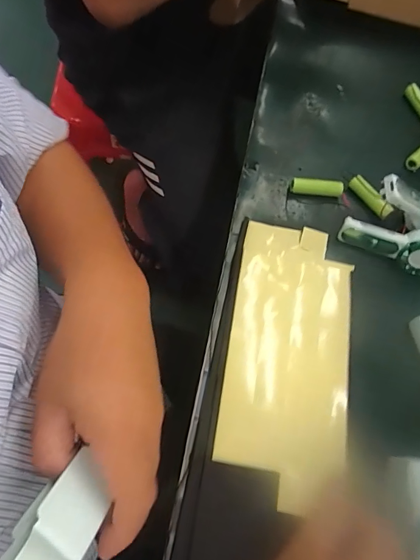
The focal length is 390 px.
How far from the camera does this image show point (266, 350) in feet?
1.082

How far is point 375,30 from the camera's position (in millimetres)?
469

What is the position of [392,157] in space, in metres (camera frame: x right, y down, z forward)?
(0.195, -0.131, 0.418)

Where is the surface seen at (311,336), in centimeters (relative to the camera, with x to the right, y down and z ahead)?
(8.7, 4.9, 33.6)

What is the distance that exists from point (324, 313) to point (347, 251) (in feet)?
0.228

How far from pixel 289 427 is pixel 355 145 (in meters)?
0.301

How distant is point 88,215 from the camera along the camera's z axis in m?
0.300

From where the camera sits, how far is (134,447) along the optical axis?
0.205m

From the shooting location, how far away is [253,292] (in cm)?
34.3

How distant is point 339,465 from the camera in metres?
0.296

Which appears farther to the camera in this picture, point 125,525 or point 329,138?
point 329,138

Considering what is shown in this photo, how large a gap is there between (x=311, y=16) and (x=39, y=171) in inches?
15.26

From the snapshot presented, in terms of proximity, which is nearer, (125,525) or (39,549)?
(39,549)

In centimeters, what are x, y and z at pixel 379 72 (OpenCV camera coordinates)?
(19.9, -24.4, 46.0)

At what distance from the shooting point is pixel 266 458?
0.966ft

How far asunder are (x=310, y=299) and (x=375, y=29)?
35.6 centimetres

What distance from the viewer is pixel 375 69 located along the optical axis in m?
0.460

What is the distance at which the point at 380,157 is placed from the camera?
42.0 cm

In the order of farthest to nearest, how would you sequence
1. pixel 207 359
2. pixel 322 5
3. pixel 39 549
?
pixel 322 5 → pixel 207 359 → pixel 39 549

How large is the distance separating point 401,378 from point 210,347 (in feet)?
0.574

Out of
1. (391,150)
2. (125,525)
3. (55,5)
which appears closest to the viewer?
(125,525)

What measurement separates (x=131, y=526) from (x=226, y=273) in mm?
207

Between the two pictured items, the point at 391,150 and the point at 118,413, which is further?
the point at 391,150
